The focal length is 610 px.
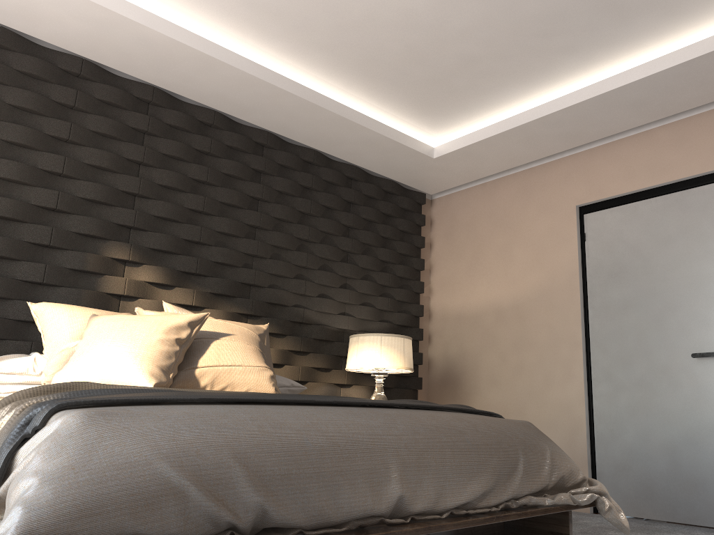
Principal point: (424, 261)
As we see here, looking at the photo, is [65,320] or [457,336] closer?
[65,320]

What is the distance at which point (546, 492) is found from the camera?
7.74 feet

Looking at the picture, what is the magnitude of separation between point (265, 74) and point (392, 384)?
245 cm

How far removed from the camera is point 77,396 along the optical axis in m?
1.63

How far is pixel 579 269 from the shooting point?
14.3ft

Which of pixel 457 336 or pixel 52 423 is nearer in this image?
pixel 52 423

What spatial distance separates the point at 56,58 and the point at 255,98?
1083mm

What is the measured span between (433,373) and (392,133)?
203cm

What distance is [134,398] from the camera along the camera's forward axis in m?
1.55

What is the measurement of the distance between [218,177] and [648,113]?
2801 millimetres

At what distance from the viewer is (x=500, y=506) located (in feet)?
6.77

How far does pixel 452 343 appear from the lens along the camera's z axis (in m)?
5.05

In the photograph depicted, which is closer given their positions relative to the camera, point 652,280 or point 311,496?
point 311,496

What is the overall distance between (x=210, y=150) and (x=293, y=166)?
2.07 ft

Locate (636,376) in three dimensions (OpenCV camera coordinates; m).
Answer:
(1.36, 0.74, 3.95)

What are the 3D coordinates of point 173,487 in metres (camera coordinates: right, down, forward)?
(-0.53, 0.48, 1.30)

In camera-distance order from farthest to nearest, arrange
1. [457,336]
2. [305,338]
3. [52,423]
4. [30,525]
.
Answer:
1. [457,336]
2. [305,338]
3. [52,423]
4. [30,525]

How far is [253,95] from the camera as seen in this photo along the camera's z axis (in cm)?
383

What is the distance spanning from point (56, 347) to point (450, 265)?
320 cm

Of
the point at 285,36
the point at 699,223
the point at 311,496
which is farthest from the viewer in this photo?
the point at 699,223

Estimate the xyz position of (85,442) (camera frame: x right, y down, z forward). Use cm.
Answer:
(-71, 38, 129)

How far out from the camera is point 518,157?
465 cm

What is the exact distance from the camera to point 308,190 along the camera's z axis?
14.8 ft
